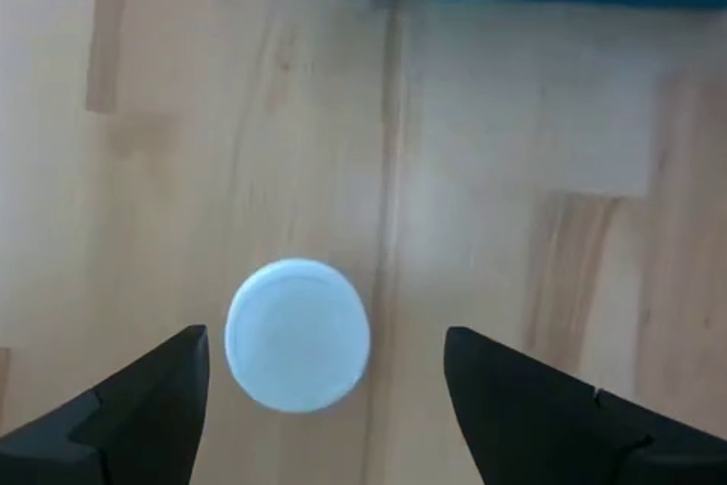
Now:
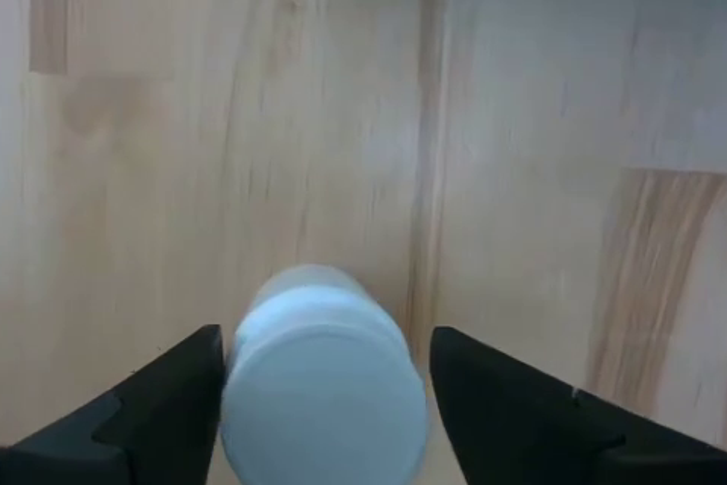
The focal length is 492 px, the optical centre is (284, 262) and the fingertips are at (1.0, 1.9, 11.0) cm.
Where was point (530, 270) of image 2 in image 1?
[472, 267]
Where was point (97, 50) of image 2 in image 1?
[137, 94]
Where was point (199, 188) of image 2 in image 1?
[211, 202]
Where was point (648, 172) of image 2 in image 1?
[561, 193]
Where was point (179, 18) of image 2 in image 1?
[201, 74]
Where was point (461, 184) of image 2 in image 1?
[415, 200]
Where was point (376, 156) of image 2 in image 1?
[349, 179]
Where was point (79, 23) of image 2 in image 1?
[126, 76]
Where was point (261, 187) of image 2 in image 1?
[259, 201]
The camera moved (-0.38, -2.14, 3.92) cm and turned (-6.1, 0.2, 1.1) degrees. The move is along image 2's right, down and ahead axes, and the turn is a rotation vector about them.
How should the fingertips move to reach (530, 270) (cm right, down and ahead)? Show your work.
Match in image 1: (472, 267)
Lens distortion: small
Corrected for the turn = (472, 267) rotated by (6.1, -0.2, -1.1) degrees = (471, 211)
Shift in x = 471 − 530 = -59 px
Pixels from centre = 471 − 284 = 187 px
Depth = (focal length × move right − pixels from centre × move ahead) ÷ shift = (492 × (-0.38) − 187 × 3.92) ÷ (-59) = (-186.96 − 733.04) ÷ (-59) = -920 ÷ (-59) = 15.6 cm
Right of the camera = (x − centre x) × depth ÷ focal length = (530 − 284) × 15.6 ÷ 492 = 7.8 cm
Down from the camera = (y − centre y) × depth ÷ focal length = (270 − 262) × 15.6 ÷ 492 = 0.3 cm
From the fingertips = (right, down, depth) − fingertips = (7.8, 0.3, 15.6) − (1.0, 1.9, 11.0) = (6.8, -1.6, 4.6) cm
Would the fingertips close on that exact spot? no
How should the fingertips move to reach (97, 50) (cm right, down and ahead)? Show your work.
Match in image 1: (137, 94)
Lens distortion: small
Corrected for the turn = (137, 94) rotated by (6.1, -0.2, -1.1) degrees = (125, 36)
Shift in x = 125 − 97 = 28 px
Pixels from centre = 125 − 284 = -159 px
Depth = (focal length × move right − pixels from centre × move ahead) ÷ shift = (492 × (-0.38) − (-159) × 3.92) ÷ 28 = (-186.96 − (-623.28)) ÷ 28 = 436.32 ÷ 28 = 15.6 cm
Right of the camera = (x − centre x) × depth ÷ focal length = (97 − 284) × 15.6 ÷ 492 = -5.9 cm
Down from the camera = (y − centre y) × depth ÷ focal length = (50 − 262) × 15.6 ÷ 492 = -6.7 cm
From the fingertips = (right, down, depth) − fingertips = (-5.9, -6.7, 15.6) − (1.0, 1.9, 11.0) = (-6.9, -8.6, 4.6) cm
Would the fingertips close on that exact spot? no
